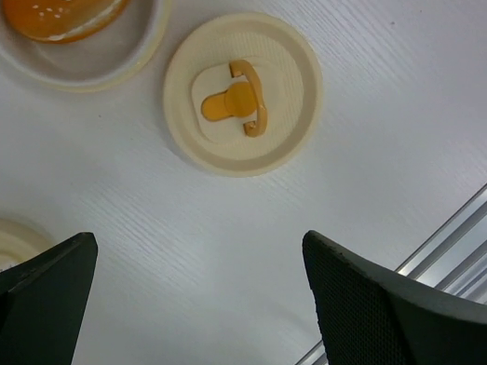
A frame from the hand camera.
**Question:** Hey, is the lid at pixel <243, 89> within 19 centimetres of your fingertips right now?
Options: Yes | No
**Answer:** Yes

